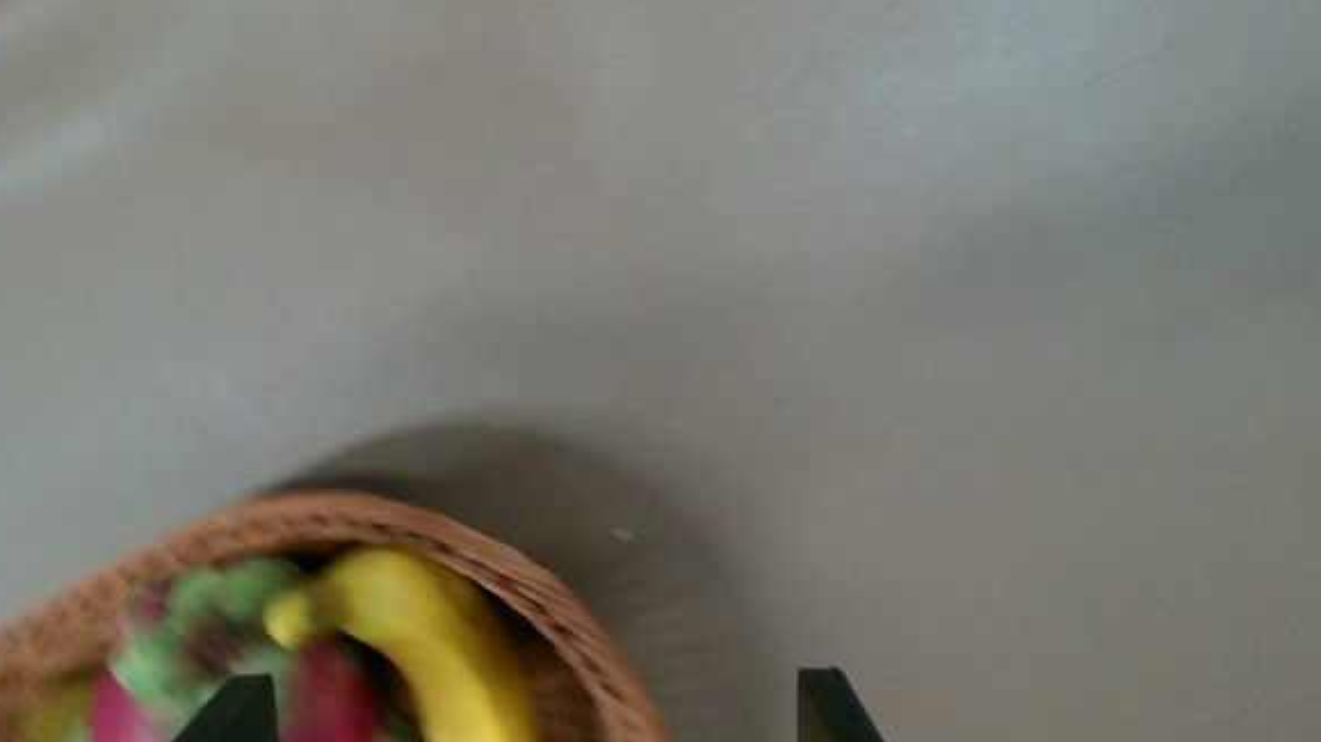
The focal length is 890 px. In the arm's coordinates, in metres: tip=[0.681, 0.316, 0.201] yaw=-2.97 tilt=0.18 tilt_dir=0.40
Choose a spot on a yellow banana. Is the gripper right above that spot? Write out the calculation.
Yellow banana: at (468, 704)
Where the gripper would land: (652, 438)
Gap right in the image ≈ -0.061 m
Gap up in the image ≈ -0.088 m
Image right, in the arm's axes = (cos(yaw), sin(yaw)) = (cos(-2.97), sin(-2.97)) = (-0.985, -0.171)
Image up, in the arm's axes = (-sin(yaw), cos(yaw)) = (0.171, -0.985)
Move = gap right · image right + gap up · image up = -0.061 · (-0.985, -0.171) + (-0.088) · (0.171, -0.985) = (0.045, 0.097) m
New position = tip + move = (0.681, 0.316) + (0.045, 0.097) = (0.726, 0.413) m
Length of the move = √(0.045² + 0.097²) = 0.107 m
Lined up (within 0.02 m)? 0.107 ≥ 0.02, so no
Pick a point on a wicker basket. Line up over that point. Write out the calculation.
Wicker basket: at (614, 681)
Where the gripper would land: (652, 438)
Gap right in the image ≈ -0.006 m
Gap up in the image ≈ -0.072 m
Image right, in the arm's axes = (cos(yaw), sin(yaw)) = (cos(-2.97), sin(-2.97)) = (-0.985, -0.171)
Image up, in the arm's axes = (-sin(yaw), cos(yaw)) = (0.171, -0.985)
Move = gap right · image right + gap up · image up = -0.006 · (-0.985, -0.171) + (-0.072) · (0.171, -0.985) = (-0.006, 0.072) m
New position = tip + move = (0.681, 0.316) + (-0.006, 0.072) = (0.675, 0.388) m
Length of the move = √((-0.006)² + 0.072²) = 0.072 m
Lined up already (within 0.02 m)? 0.072 ≥ 0.02, so no
